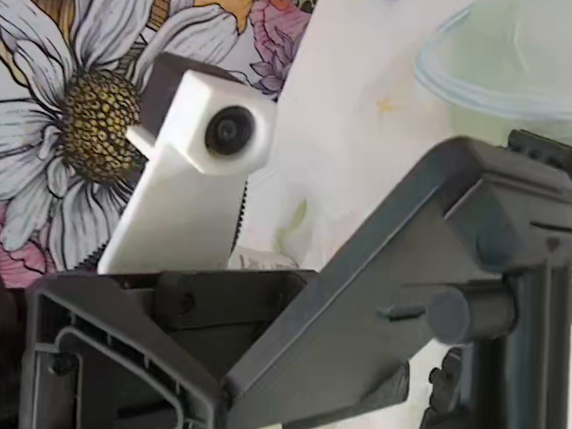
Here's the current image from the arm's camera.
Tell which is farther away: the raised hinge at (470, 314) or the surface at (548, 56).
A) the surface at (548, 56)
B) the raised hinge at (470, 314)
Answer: A
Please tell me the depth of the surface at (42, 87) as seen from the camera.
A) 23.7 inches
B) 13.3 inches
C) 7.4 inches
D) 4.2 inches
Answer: A
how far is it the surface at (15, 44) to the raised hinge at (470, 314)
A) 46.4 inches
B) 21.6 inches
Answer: B
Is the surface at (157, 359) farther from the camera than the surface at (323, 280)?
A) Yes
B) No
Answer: A
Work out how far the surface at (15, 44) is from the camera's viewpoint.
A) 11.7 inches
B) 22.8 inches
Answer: B
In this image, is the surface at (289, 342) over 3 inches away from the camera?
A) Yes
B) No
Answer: A
